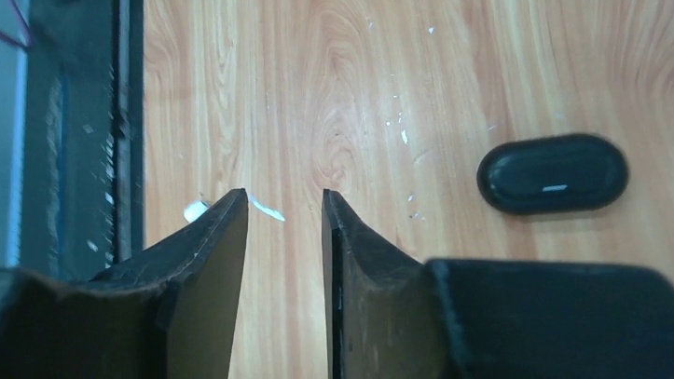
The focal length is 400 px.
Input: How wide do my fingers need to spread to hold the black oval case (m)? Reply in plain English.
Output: The black oval case is roughly 0.038 meters across.
